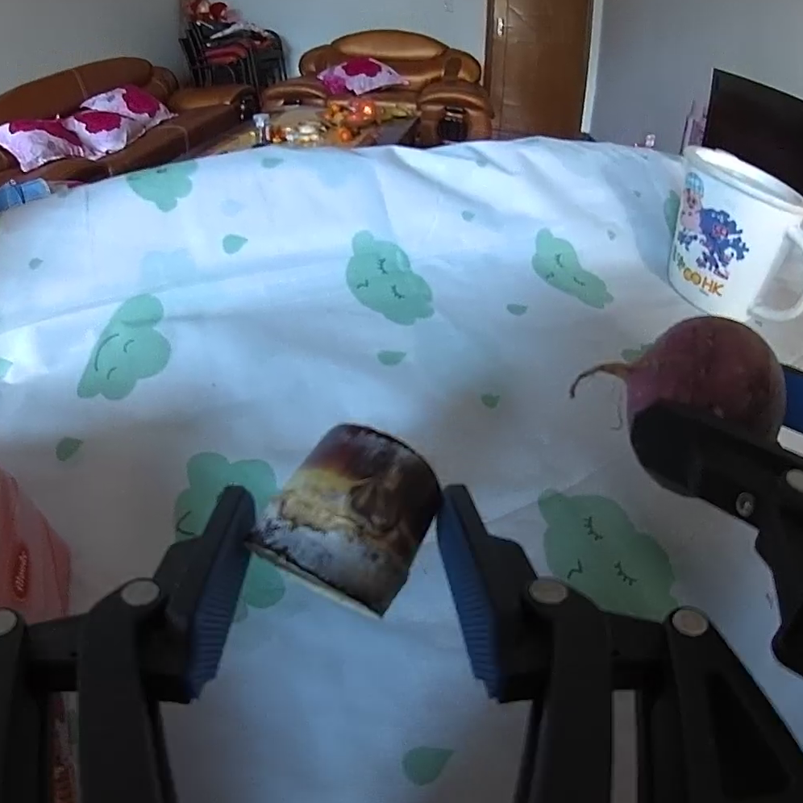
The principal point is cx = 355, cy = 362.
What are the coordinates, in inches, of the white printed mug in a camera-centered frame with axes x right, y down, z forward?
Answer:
(9.3, -3.7, 8.5)
